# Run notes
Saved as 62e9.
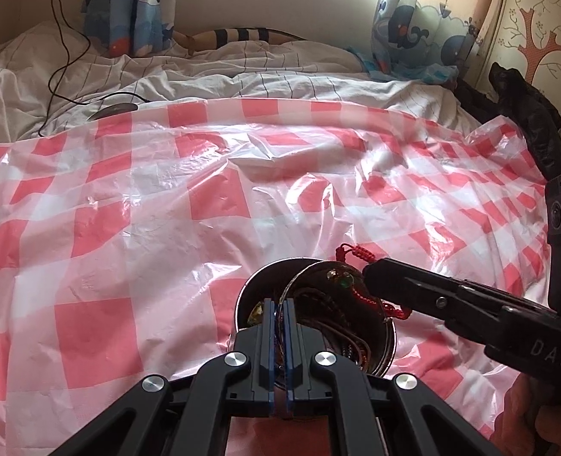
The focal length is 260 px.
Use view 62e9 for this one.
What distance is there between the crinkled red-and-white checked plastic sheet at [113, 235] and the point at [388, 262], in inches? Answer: 7.2 in
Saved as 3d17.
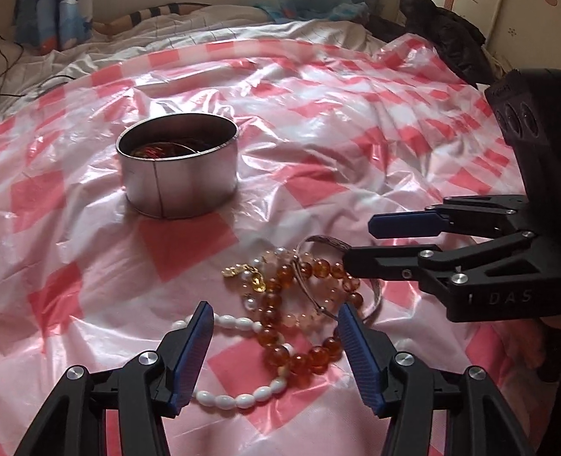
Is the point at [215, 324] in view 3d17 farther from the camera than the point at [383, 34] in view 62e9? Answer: nope
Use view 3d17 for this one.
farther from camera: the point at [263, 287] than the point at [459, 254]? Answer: yep
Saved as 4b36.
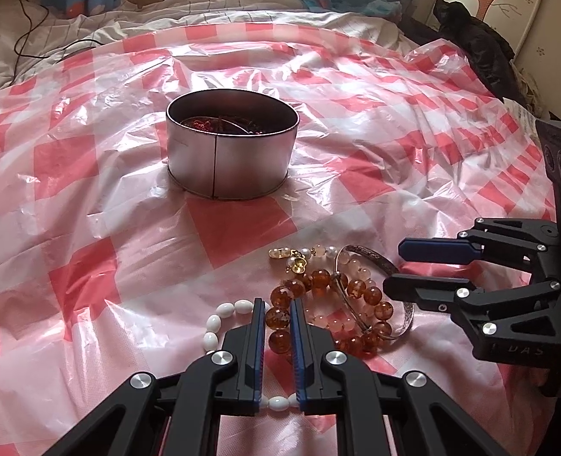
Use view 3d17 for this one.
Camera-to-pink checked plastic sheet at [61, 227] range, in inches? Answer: 5.9 in
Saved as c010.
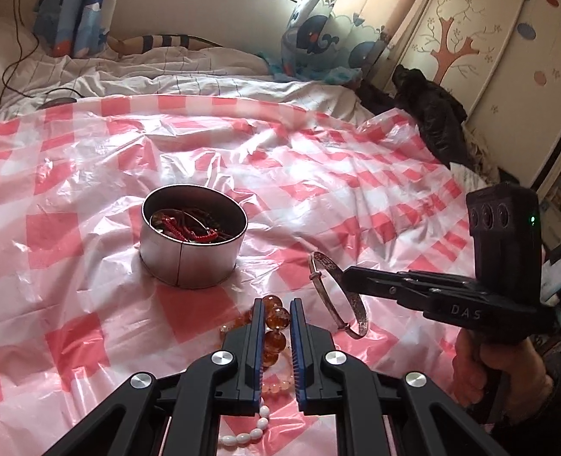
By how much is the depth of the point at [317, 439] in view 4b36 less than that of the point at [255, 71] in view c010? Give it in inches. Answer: 30.6 in
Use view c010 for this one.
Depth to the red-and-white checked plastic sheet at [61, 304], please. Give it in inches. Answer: 5.8 in
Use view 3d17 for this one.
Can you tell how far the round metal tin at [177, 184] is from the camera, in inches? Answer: 6.5 in
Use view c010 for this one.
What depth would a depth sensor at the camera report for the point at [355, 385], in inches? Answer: 2.5 in
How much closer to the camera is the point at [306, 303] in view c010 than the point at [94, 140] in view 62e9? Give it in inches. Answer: 1.8 in
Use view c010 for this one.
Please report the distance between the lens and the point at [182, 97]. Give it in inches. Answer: 18.1 in
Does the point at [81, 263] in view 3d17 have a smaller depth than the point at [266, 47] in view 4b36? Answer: yep
